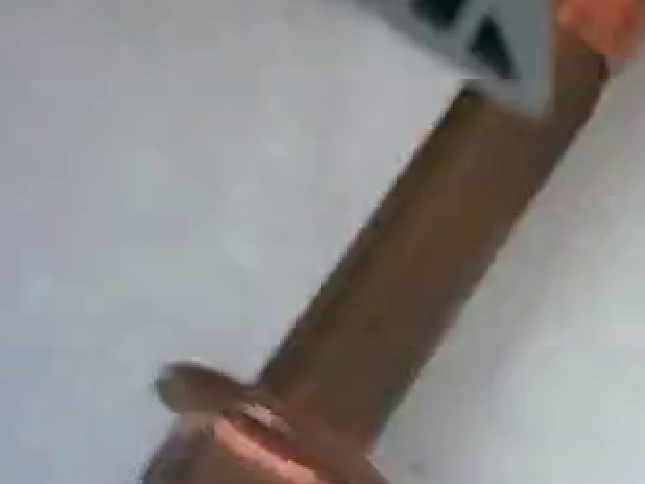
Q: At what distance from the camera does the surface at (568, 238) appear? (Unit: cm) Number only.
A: 16.9
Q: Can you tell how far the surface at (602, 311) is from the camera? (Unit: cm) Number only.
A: 16.9
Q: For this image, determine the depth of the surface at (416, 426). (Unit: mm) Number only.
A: 180
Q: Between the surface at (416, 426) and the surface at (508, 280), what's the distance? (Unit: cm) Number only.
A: 3.4
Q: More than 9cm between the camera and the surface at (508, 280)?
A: yes
